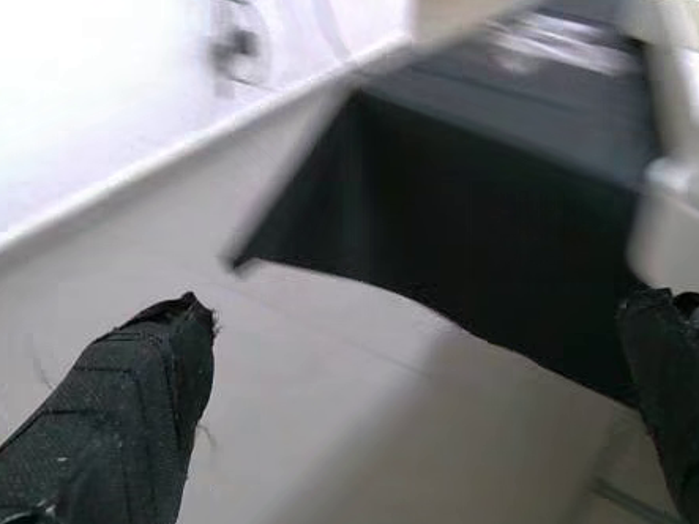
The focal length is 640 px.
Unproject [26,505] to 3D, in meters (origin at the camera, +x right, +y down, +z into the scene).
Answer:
(-0.029, 0.022, 0.059)

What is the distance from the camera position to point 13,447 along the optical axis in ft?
0.217

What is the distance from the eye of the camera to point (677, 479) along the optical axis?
0.083 m

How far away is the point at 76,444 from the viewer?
66 millimetres

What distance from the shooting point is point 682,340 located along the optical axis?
83 millimetres

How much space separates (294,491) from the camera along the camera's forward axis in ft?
2.797

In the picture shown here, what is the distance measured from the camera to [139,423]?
74 mm

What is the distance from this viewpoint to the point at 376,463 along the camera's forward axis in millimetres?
878

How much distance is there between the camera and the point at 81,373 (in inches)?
3.07

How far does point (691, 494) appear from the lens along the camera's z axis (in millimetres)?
81
